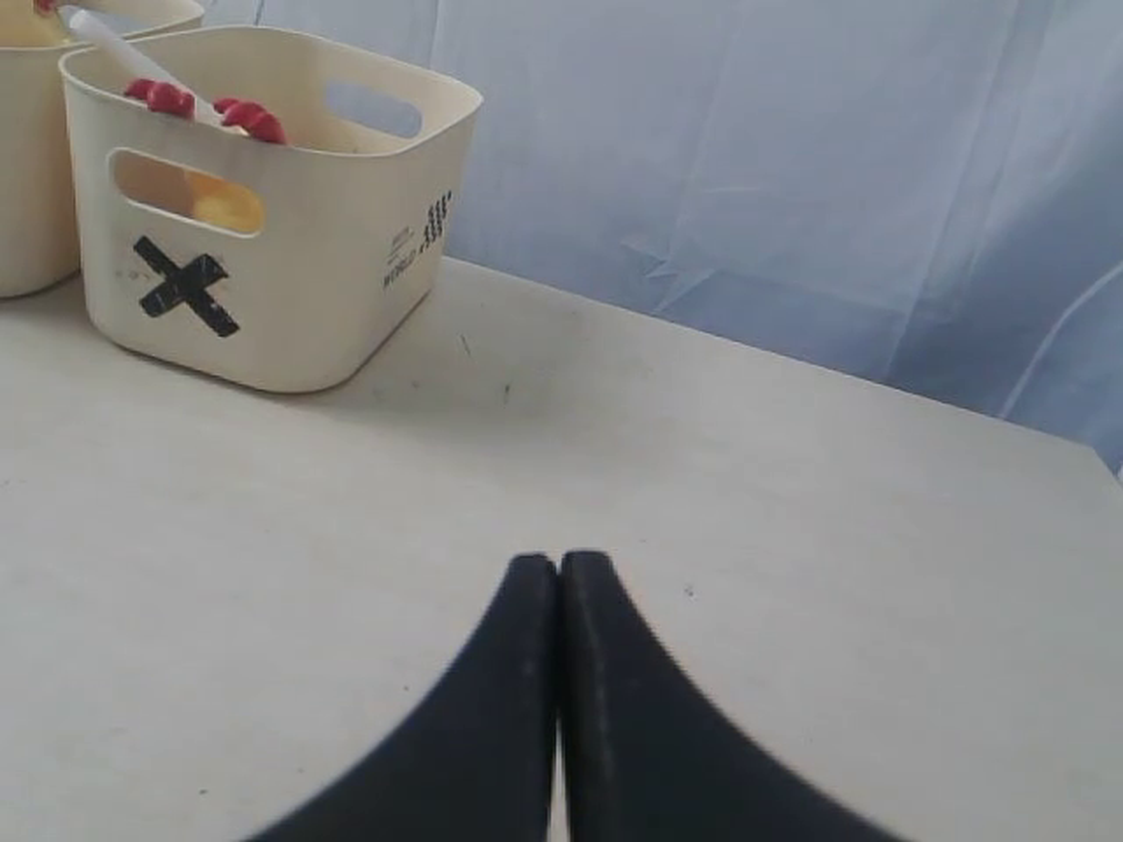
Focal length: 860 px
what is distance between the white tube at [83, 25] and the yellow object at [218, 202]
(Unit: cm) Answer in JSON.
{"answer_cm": 10.6}
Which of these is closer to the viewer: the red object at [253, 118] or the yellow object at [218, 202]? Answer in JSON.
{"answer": "red object"}
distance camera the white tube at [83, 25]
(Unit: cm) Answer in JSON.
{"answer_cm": 44.5}
